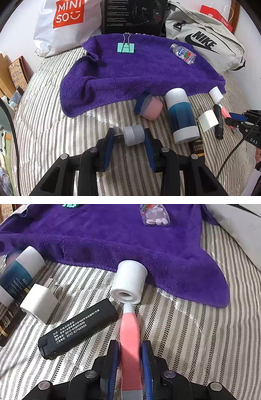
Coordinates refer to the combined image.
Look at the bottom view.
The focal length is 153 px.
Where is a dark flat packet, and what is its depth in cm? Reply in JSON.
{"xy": [8, 323], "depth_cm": 12.4}
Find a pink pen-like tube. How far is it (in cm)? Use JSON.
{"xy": [131, 348], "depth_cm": 11.0}
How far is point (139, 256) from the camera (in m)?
0.128
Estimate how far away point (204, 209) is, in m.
0.201
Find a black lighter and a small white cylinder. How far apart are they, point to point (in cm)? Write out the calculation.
Black lighter: pixel (77, 332), depth ≈ 11.9 cm
Small white cylinder: pixel (129, 282), depth ≈ 12.1 cm
Difference in the image plane ≈ 5.9 cm
Depth difference = 12.1 − 11.9 = 0.2 cm
Straight-line distance = √(difference in the image plane² + depth difference²) = √(5.9² + 0.2²) = 5.9 cm
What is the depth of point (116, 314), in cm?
13.1
